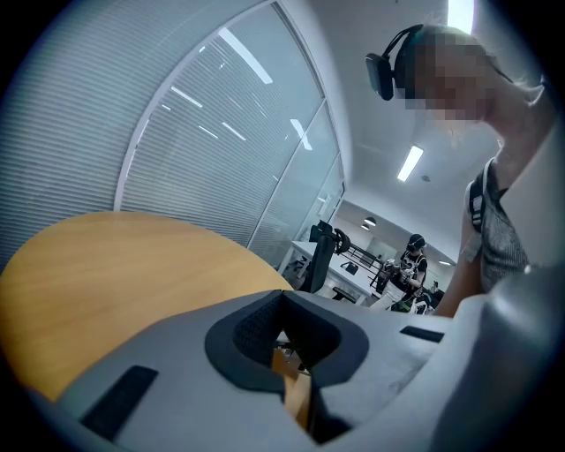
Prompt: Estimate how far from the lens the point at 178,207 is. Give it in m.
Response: roughly 0.67 meters

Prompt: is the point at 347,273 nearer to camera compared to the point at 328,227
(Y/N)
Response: Y

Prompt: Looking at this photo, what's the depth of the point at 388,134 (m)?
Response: roughly 2.02 meters

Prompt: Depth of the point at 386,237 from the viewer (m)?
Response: roughly 4.02 meters

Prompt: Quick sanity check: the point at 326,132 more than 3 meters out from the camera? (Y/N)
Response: N

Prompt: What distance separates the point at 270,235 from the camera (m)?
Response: roughly 1.60 meters

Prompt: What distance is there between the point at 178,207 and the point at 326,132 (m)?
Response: roughly 1.78 meters

